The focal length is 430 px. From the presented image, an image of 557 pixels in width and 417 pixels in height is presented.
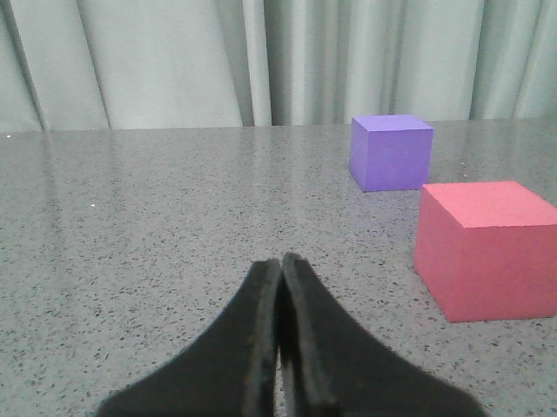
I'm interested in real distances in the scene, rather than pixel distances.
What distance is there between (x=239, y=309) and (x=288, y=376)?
2.0cm

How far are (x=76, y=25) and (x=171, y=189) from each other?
0.310 metres

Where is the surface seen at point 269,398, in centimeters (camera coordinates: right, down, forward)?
(-0.2, 3.6, 7.3)

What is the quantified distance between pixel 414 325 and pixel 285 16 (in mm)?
496

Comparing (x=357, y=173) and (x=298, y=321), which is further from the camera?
(x=357, y=173)

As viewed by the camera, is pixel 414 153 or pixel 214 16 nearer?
pixel 414 153

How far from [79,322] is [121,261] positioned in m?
0.063

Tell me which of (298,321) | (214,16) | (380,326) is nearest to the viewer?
(298,321)

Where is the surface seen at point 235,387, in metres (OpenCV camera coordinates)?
(-0.006, 0.028, 0.061)

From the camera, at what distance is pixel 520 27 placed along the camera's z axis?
610 millimetres

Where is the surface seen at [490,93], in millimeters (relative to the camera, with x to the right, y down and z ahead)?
(323, -147, 658)

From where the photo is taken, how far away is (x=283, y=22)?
1.998 feet

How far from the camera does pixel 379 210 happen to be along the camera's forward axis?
365mm

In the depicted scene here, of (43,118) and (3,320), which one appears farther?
(43,118)

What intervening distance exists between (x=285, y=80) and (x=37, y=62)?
1.118 feet

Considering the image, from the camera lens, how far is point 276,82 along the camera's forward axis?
2.106 feet

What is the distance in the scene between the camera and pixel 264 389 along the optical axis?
6.7cm

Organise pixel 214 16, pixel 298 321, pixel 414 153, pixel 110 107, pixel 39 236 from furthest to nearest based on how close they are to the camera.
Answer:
pixel 110 107 > pixel 214 16 > pixel 414 153 > pixel 39 236 > pixel 298 321

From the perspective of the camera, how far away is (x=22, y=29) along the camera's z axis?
0.560 m

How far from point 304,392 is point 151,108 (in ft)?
1.999

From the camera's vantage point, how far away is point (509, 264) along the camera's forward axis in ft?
0.724

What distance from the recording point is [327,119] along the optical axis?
26.54 inches

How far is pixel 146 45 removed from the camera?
591 millimetres
